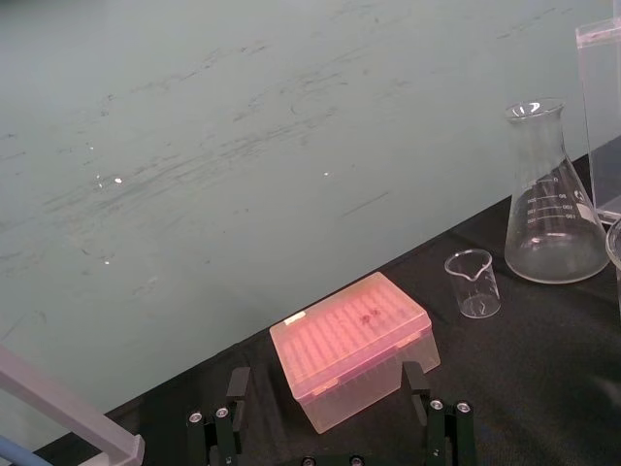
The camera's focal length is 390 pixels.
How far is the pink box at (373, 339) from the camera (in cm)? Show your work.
Actual size ≈ 11.3 cm
Edge pixels: (288, 384), (426, 312)
Apparent size = √((426 − 288)² + (384 − 312)²) = 156 px
Distance from the camera = focal length × actual size ÷ apparent size = 390 × 11.3 ÷ 156 = 28.2 cm
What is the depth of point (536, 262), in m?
0.33
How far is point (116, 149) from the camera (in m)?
0.55
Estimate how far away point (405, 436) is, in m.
0.26
